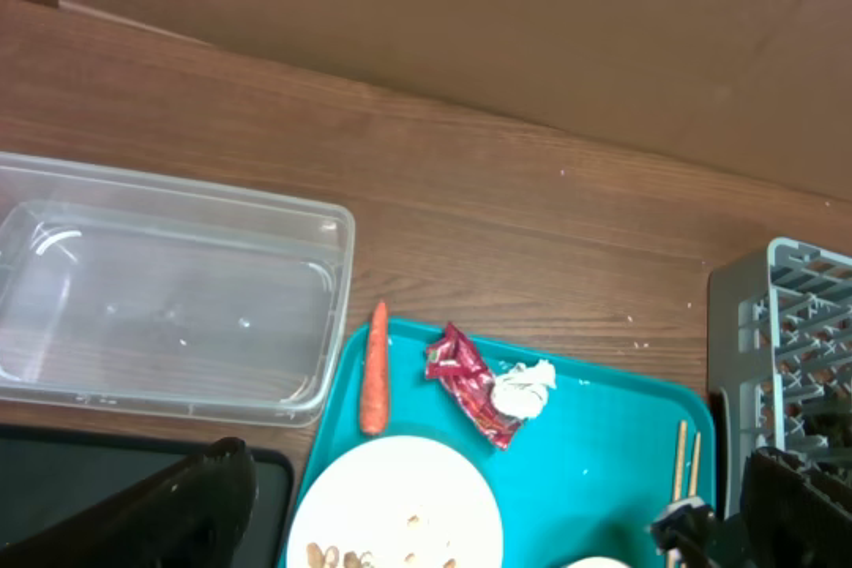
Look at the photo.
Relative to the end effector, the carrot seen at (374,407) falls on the left.
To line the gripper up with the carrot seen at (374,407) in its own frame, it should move 12 centimeters to the left and 24 centimeters down.
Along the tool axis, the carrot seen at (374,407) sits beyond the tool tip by 31 centimeters.
